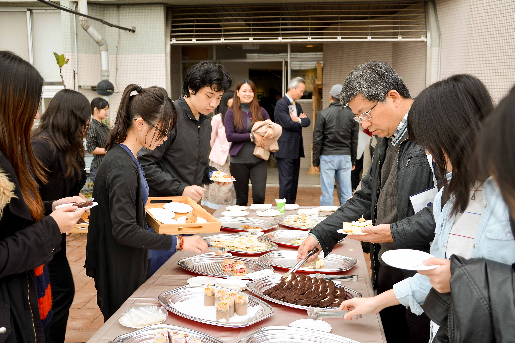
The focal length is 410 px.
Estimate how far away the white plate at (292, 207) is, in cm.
368.8
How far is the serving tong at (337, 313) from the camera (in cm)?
154.3
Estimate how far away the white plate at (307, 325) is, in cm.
155.2
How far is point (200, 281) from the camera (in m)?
1.999
